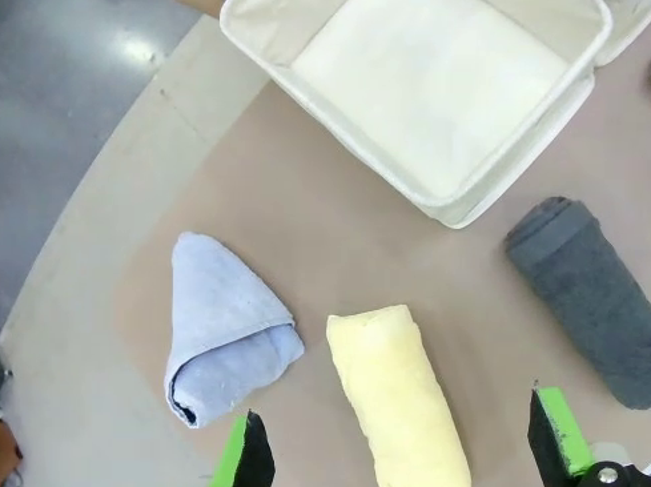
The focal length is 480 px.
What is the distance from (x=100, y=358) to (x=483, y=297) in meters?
1.733

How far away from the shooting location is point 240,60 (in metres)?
1.603

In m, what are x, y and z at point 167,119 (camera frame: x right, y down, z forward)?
(-0.588, -0.466, 1.697)

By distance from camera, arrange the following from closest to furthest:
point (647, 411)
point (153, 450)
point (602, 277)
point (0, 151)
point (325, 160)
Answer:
point (602, 277) < point (647, 411) < point (325, 160) < point (153, 450) < point (0, 151)

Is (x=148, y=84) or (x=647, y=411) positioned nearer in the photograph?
(x=647, y=411)

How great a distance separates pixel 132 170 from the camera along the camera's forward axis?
174.3cm

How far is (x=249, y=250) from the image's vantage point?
1.786 feet

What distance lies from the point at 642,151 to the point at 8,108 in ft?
9.060

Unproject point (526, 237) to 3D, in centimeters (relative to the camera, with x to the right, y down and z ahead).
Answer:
(16.6, -0.6, 37.8)

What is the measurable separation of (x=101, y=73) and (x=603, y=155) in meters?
2.035

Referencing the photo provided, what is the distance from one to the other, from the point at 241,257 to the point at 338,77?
229 mm

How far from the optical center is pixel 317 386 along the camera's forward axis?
1.668 feet

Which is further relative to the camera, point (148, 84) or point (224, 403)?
point (148, 84)

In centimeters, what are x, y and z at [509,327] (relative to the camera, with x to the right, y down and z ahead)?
(17.7, 8.0, 43.8)

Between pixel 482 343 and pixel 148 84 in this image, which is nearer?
pixel 482 343

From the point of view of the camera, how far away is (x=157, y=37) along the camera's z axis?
5.800 feet

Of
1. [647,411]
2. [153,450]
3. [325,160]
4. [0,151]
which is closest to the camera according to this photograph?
[647,411]

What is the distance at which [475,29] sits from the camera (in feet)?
1.493

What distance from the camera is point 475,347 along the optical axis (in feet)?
1.472

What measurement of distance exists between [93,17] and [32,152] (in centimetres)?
70.4

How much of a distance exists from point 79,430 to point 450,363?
1.945 m

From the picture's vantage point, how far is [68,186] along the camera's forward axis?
1.910 meters

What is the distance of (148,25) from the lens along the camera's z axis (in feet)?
5.882
